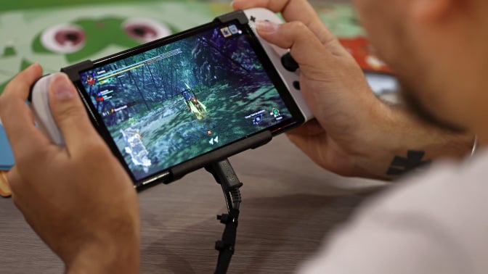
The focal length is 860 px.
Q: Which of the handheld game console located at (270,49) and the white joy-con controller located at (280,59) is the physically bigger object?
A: the handheld game console
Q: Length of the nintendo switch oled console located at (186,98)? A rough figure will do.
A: 21 cm
